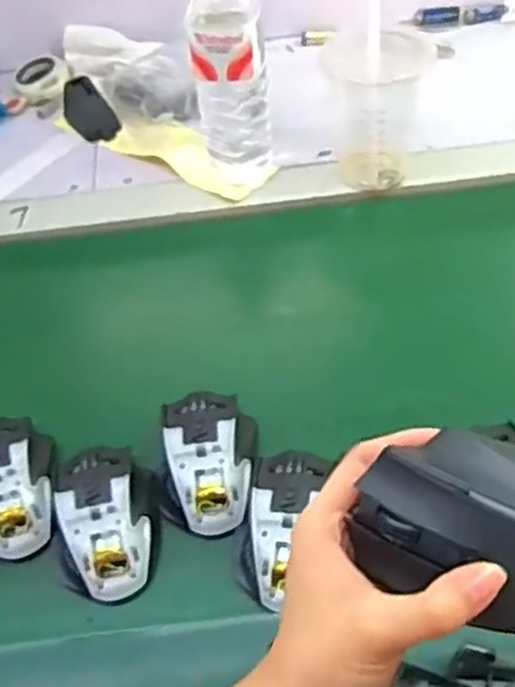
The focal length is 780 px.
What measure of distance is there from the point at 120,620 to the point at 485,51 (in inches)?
28.77

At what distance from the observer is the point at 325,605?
0.305m

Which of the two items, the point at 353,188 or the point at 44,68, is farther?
the point at 44,68

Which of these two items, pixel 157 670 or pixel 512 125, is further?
pixel 512 125

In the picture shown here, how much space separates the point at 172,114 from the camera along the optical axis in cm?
84.2

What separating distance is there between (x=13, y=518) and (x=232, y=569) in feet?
0.531

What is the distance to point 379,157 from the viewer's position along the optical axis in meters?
0.742

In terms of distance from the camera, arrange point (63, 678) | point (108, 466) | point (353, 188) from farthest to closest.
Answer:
1. point (353, 188)
2. point (108, 466)
3. point (63, 678)

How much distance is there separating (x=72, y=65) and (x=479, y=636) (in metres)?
0.738

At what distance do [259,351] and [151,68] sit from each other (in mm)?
314

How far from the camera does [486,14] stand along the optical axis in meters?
0.932

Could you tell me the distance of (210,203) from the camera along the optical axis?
759mm

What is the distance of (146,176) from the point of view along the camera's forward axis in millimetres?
819

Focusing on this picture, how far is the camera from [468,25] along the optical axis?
3.070ft

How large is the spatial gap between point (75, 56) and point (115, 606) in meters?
0.643

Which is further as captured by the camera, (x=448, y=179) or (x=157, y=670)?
(x=448, y=179)

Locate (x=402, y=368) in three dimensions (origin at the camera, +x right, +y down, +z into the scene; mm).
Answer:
(135, 24, 726)

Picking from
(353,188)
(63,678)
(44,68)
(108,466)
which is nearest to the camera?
(63,678)

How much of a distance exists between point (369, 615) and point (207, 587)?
0.260 m

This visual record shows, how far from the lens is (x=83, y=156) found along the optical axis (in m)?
0.841

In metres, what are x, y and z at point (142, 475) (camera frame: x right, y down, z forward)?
(-0.084, 0.096, 0.563)

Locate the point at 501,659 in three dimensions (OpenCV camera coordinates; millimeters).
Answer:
(149, 192, 459)

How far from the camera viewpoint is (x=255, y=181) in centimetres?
81.2
